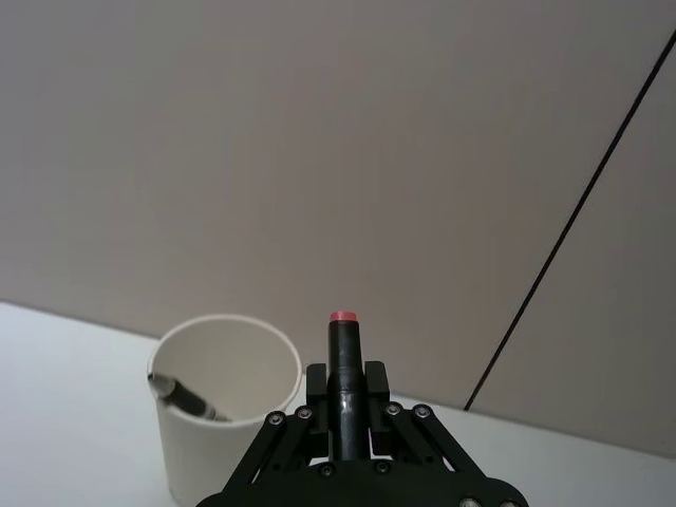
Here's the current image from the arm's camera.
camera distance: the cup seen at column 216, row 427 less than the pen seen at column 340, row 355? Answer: no
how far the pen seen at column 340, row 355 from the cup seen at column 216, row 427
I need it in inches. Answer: 3.7 inches
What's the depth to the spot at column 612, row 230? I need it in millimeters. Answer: 306 millimeters
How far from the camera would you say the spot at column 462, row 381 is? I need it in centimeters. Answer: 40.4 centimeters
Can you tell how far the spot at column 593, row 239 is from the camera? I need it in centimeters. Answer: 31.1 centimeters
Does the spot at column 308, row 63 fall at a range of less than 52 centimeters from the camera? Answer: yes
